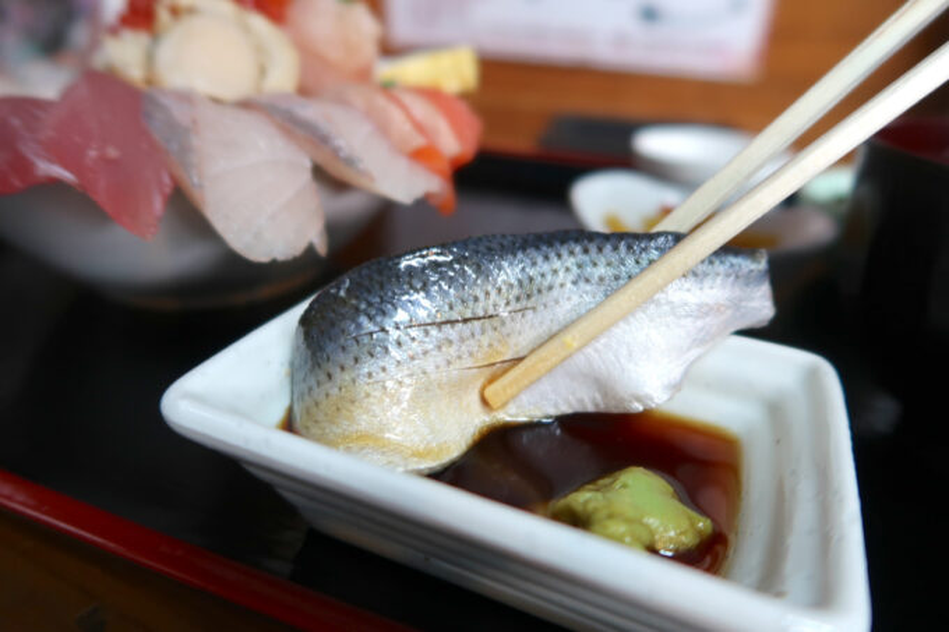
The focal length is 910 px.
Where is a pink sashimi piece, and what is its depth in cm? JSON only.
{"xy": [349, 147], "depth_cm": 18.9}
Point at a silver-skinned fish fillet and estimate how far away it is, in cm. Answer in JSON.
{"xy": [489, 320], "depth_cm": 15.2}
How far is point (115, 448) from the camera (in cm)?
17.0
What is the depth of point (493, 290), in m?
0.15
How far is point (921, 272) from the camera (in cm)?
18.8
